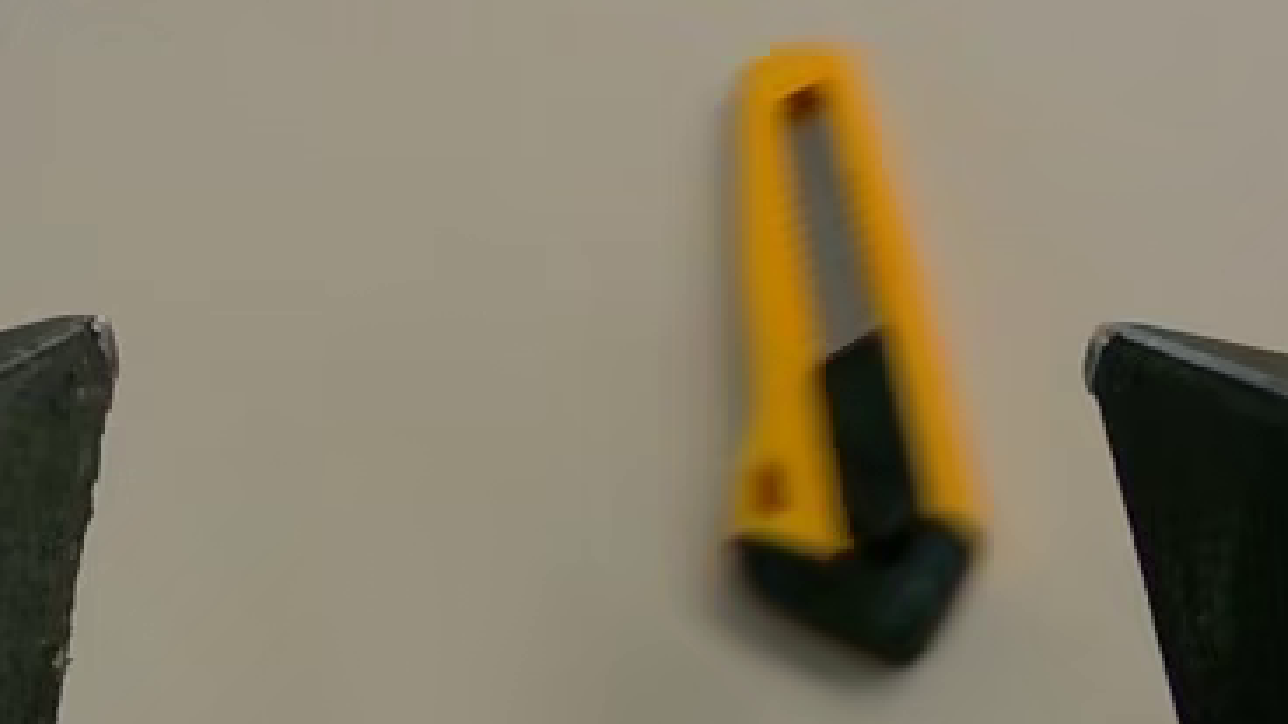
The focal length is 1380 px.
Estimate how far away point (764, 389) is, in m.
0.215
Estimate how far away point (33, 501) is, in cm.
8.3
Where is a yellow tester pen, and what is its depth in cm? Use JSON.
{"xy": [852, 480], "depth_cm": 19.9}
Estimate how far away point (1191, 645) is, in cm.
8.6
